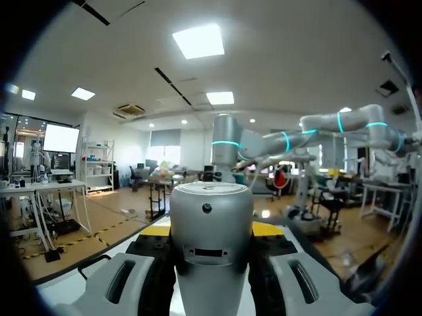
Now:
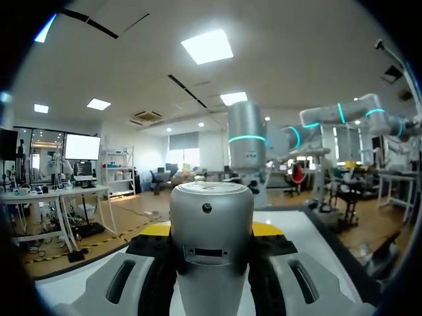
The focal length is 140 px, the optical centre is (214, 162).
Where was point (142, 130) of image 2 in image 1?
[125, 123]
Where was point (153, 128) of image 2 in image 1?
[135, 122]
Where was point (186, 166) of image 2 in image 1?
[163, 164]
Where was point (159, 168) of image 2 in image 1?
[139, 164]
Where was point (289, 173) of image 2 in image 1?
[271, 177]
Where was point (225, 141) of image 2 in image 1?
[208, 141]
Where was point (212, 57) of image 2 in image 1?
[202, 53]
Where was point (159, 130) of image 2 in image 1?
[141, 124]
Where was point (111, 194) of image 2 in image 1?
[89, 189]
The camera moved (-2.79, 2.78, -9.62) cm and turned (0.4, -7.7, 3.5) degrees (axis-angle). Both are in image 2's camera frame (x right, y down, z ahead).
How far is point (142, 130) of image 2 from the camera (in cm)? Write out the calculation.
Same point in image 1: (125, 123)
Lens distortion: too large to triangulate
Depth: about 489.0 cm
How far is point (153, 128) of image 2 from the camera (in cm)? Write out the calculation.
Same point in image 1: (135, 122)
Lens distortion: too large to triangulate
Depth: about 484.0 cm
